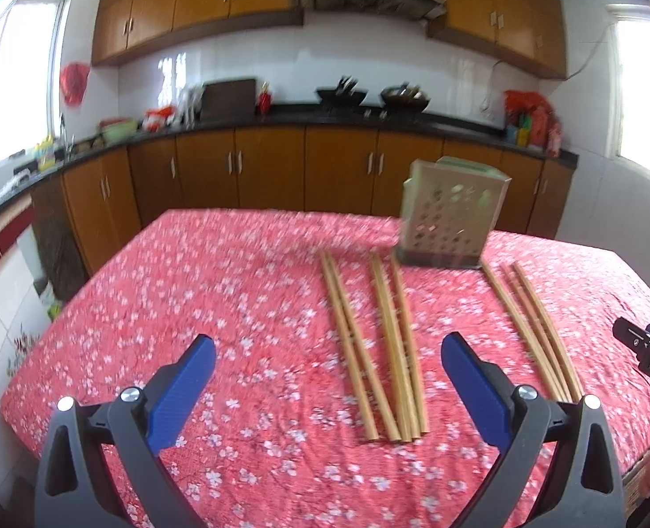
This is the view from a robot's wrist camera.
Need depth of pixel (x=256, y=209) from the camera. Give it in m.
1.53

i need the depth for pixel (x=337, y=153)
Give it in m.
1.36

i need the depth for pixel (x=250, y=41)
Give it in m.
1.42

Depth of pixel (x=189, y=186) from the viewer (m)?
1.44

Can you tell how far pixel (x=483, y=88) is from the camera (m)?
1.53

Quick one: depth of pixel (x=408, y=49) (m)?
1.44

